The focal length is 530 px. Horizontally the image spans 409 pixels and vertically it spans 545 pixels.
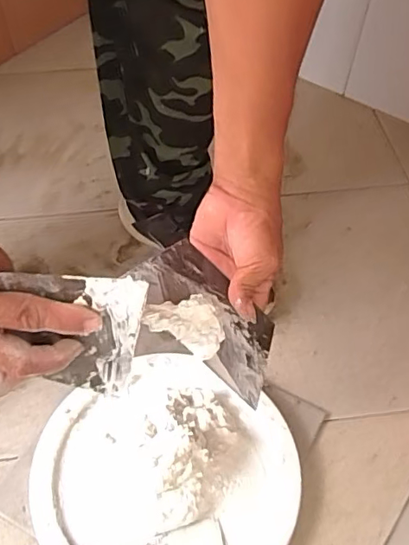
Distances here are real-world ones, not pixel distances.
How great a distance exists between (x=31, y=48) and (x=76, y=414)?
89.7 cm

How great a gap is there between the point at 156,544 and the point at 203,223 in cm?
33.9

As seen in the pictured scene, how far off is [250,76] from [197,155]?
0.283 m

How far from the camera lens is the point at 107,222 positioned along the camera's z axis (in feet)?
2.802

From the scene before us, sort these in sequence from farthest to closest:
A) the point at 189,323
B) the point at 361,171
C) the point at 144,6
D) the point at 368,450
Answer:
the point at 361,171 > the point at 368,450 > the point at 144,6 > the point at 189,323

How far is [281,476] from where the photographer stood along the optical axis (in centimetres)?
58.6

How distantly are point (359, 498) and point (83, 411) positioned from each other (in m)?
0.344

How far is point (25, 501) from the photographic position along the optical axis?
0.577 meters

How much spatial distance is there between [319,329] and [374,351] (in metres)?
0.080

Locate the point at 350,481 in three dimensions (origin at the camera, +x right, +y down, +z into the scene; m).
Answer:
(0.174, 0.249, 0.609)

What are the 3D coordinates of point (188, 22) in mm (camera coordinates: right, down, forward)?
(-16, -232, 523)

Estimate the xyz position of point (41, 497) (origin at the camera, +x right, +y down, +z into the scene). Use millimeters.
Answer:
(-182, 251, 562)

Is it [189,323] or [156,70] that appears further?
[156,70]

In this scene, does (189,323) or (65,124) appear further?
(65,124)

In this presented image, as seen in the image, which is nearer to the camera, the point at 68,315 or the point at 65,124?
the point at 68,315

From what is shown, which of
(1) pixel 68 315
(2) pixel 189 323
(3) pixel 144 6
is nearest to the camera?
(1) pixel 68 315

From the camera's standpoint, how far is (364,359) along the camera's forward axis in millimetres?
713

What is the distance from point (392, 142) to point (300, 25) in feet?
2.294

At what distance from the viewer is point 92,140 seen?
1024 millimetres

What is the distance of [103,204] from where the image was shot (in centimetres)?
90.9

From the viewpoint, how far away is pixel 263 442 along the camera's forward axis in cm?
61.3

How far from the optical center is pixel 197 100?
1.949ft

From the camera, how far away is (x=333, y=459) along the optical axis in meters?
0.623
